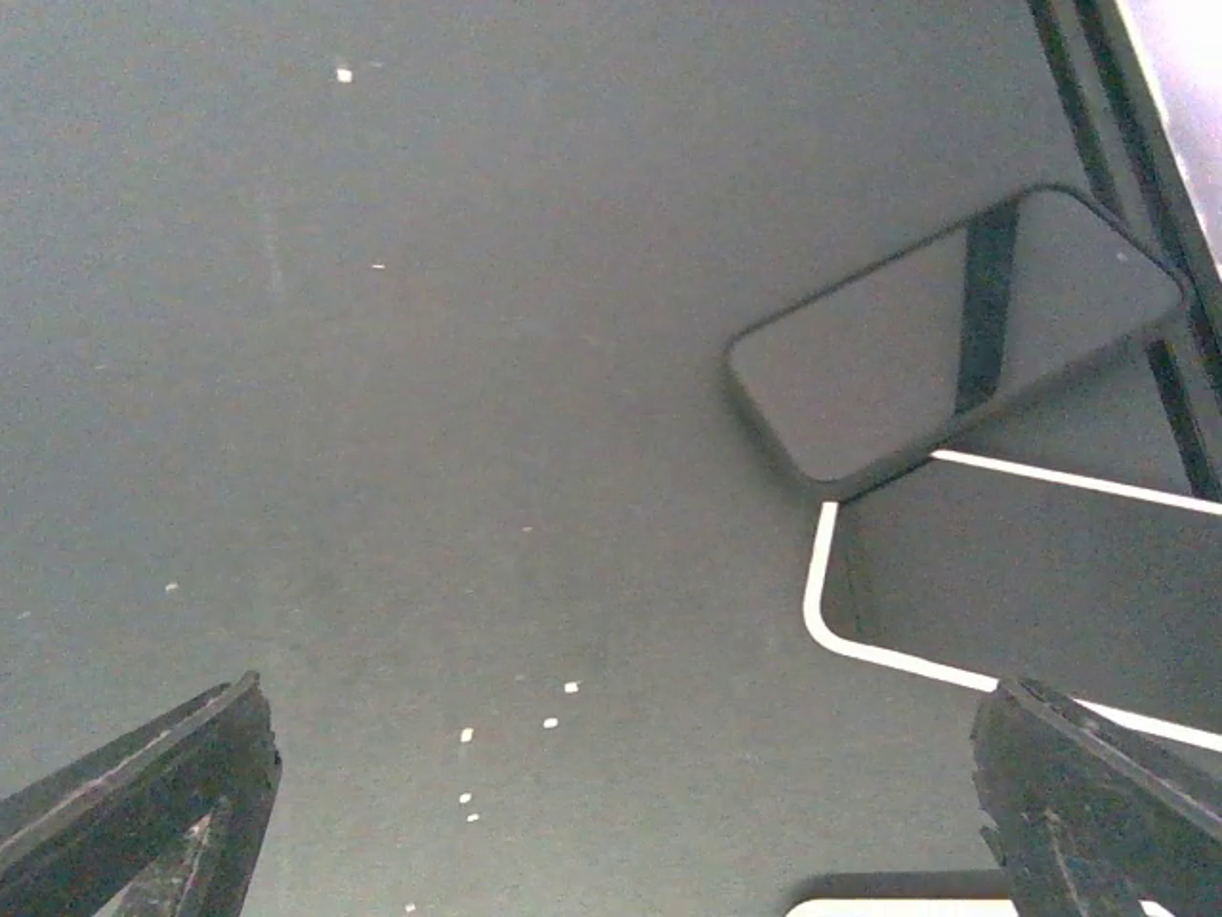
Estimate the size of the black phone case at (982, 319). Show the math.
True span ≈ 15.3 cm
Edge pixels: (759, 435), (1135, 240)
Span in pixels = √((1135 − 759)² + (435 − 240)²) = 424 px
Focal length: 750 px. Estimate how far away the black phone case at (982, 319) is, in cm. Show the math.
Distance = focal length × true span ÷ span in pixels = 750 × 15.3 ÷ 424 = 27.1 cm
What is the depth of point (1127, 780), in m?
0.067
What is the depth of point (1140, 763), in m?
0.069
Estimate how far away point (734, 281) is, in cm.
30.0
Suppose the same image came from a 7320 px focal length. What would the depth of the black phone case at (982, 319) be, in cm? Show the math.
Distance = focal length × true span ÷ span in pixels = 7320 × 15.3 ÷ 424 = 264.1 cm
